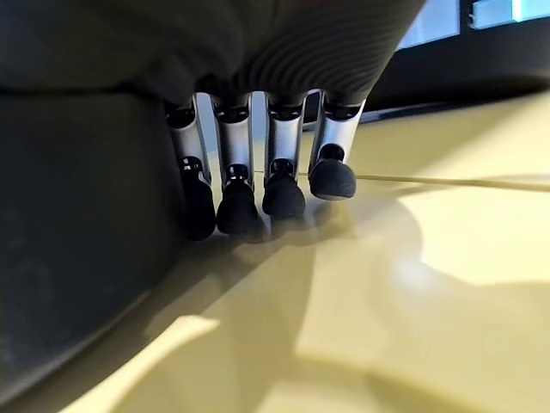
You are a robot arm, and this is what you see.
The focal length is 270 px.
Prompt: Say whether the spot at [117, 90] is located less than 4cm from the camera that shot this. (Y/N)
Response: N

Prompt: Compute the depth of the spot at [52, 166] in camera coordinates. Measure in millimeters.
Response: About 53mm from the camera.

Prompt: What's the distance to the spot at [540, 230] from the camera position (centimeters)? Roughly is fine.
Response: Roughly 8cm.

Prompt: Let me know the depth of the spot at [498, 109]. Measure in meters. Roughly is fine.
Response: The camera is 0.19m from the spot at [498, 109].

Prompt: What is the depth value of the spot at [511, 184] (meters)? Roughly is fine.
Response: 0.10m, roughly.

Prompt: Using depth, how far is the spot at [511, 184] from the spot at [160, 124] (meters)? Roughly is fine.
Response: They're about 0.13m apart.

